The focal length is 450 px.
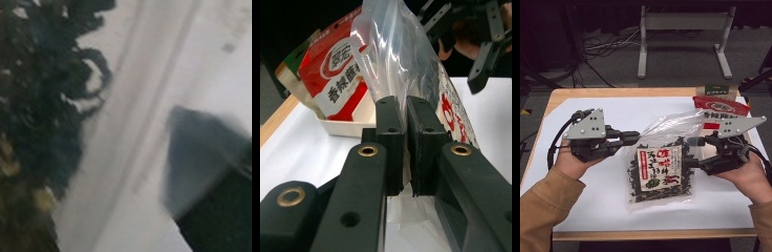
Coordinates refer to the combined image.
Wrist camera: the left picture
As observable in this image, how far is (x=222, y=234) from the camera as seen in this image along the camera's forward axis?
0.287 feet

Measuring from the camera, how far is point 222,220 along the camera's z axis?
8.8 cm

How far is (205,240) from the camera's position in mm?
92

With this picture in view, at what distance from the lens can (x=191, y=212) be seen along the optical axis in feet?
0.31

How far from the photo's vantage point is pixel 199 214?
0.307ft

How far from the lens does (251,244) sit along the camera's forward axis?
0.08 metres

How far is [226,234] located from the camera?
87mm
